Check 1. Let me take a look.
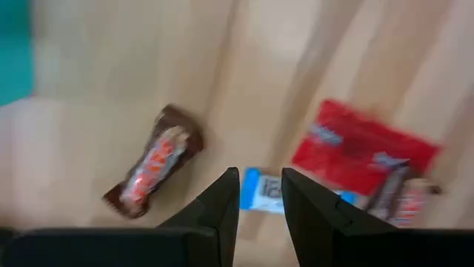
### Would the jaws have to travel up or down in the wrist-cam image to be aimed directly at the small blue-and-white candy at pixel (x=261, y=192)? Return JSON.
{"value": "down"}

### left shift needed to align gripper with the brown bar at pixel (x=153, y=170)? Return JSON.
{"value": true}

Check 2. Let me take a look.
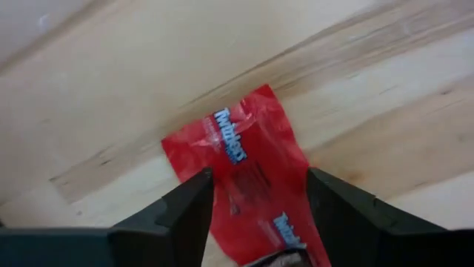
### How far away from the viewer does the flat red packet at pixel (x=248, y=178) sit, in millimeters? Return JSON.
{"value_mm": 112}

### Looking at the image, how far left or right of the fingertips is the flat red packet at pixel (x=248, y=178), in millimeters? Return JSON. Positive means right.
{"right_mm": -6}

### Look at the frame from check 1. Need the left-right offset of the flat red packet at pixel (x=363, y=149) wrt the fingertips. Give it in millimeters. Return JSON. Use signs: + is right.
{"right_mm": 91}

